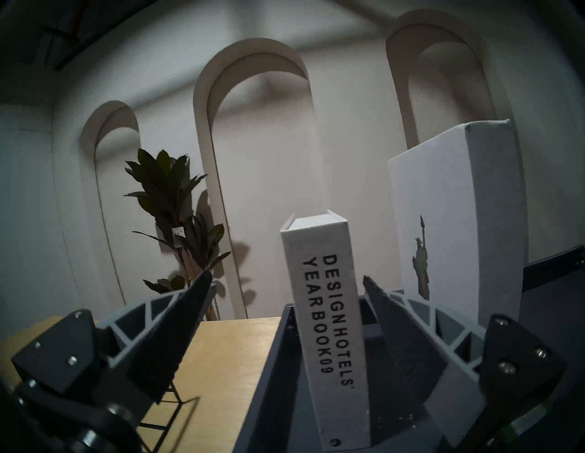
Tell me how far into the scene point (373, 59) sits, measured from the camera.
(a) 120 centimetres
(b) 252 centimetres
a

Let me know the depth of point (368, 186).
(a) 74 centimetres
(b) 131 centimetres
b

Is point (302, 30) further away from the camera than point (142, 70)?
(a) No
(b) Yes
a

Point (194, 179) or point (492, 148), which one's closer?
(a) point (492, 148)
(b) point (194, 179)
a

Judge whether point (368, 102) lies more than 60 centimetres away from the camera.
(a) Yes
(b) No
a

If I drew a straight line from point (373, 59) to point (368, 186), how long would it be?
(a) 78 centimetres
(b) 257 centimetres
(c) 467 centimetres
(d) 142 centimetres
a

